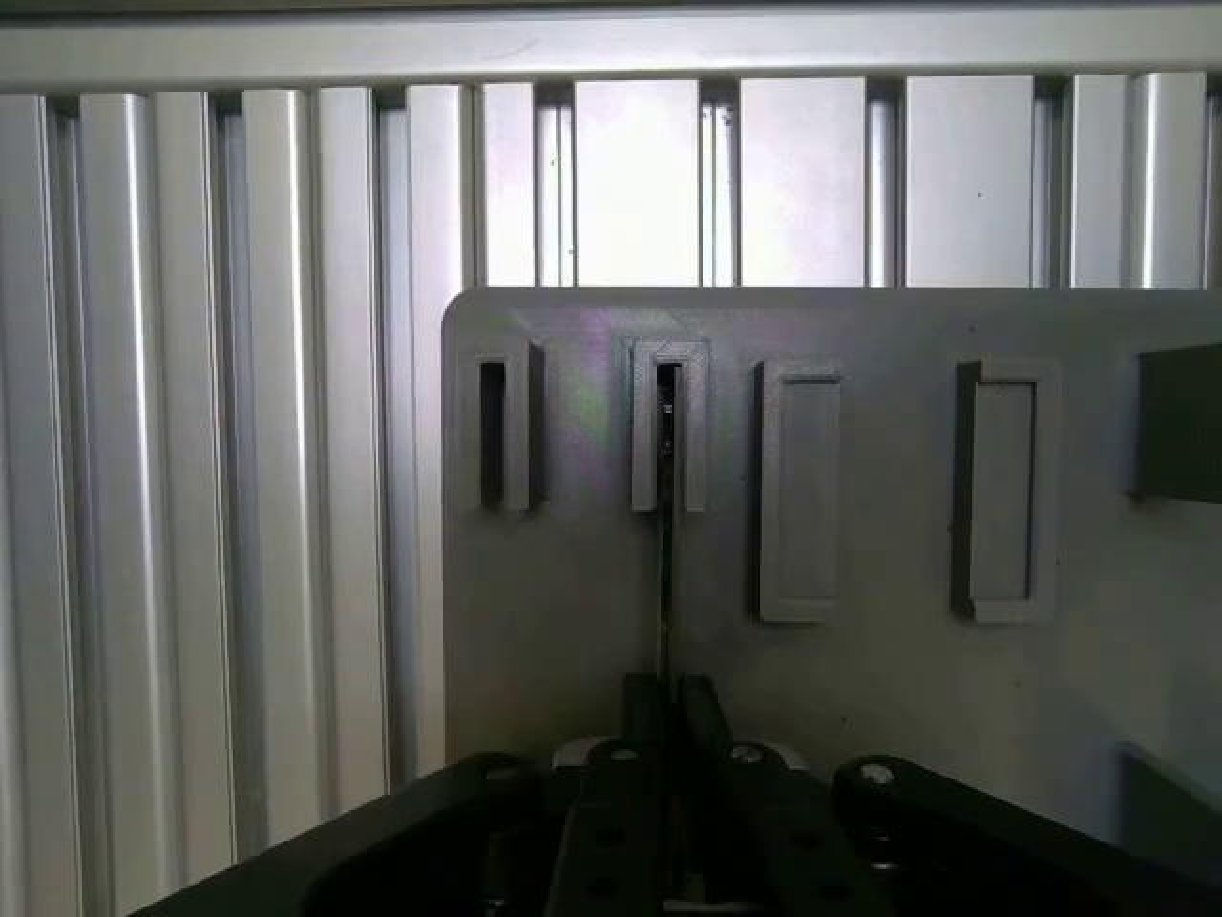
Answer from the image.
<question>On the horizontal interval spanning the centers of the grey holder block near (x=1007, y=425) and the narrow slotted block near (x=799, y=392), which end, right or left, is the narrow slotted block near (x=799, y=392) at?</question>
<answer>left</answer>
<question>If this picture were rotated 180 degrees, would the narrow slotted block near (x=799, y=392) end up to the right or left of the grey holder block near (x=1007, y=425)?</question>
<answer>right</answer>
